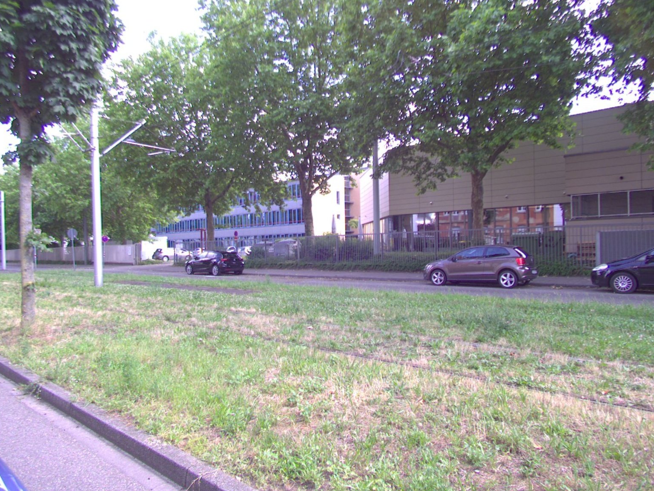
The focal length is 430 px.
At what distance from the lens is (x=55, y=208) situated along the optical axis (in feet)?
129

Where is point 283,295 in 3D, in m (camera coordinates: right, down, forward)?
(-1.28, 1.41, 12.32)

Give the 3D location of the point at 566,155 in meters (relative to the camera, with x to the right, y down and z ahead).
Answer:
(10.97, -3.99, 19.59)

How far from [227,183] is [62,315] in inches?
1083

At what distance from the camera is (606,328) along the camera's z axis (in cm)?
580

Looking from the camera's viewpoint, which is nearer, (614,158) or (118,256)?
(614,158)

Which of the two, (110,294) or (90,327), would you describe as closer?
(90,327)

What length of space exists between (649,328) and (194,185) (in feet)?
117

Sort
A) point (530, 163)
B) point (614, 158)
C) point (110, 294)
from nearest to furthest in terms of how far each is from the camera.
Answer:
1. point (110, 294)
2. point (614, 158)
3. point (530, 163)

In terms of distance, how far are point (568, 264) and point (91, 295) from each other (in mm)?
17419

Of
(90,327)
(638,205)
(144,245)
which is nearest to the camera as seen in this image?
(90,327)

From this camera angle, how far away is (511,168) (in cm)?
2542

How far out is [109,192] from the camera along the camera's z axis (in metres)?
40.7

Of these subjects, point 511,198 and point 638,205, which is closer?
point 638,205

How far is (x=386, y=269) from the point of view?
2201cm

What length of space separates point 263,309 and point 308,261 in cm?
1725

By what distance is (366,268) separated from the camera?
75.0 feet

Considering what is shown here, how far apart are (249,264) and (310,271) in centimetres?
566

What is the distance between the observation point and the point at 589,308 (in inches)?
337

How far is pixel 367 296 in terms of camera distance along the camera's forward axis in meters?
11.4

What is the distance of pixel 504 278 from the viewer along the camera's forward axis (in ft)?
46.5

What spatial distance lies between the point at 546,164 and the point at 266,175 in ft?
53.9

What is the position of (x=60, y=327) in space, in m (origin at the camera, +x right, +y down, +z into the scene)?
(-4.72, 1.40, 7.51)
